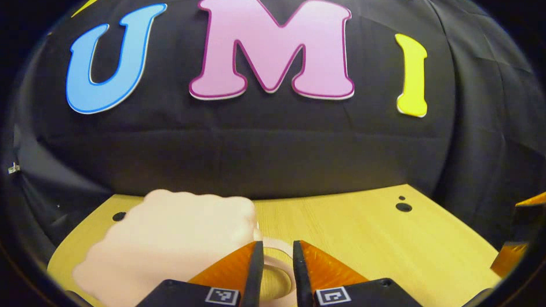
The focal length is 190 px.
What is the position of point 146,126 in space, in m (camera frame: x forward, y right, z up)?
(0.345, -0.282, 0.070)

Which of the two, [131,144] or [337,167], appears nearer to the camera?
[131,144]

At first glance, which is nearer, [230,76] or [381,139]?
[230,76]

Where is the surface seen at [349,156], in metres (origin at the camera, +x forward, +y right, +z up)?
(0.473, 0.203, -0.009)

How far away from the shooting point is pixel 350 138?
0.445 metres

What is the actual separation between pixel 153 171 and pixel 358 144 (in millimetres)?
551

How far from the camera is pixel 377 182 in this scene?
545mm

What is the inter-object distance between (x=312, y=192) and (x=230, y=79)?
15.92 inches

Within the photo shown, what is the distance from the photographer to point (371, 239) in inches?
13.61

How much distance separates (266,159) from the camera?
444 millimetres

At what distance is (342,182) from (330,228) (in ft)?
0.570

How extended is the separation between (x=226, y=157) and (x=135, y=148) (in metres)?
0.242

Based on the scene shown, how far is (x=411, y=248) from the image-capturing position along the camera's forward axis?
0.285m

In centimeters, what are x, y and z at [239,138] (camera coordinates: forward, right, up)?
(40.4, -7.3, 3.8)

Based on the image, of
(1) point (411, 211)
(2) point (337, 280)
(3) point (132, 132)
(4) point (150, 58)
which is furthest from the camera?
(1) point (411, 211)

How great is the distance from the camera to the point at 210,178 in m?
0.464

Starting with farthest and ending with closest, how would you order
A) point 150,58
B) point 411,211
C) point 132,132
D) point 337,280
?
point 411,211 > point 132,132 > point 150,58 > point 337,280

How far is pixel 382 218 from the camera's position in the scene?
0.418 m

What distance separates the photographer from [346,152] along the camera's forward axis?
0.463m

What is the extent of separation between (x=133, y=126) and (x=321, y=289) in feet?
1.510

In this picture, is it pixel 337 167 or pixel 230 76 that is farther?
pixel 337 167

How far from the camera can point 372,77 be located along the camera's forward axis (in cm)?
37.6

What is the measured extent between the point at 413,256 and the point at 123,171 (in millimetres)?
793
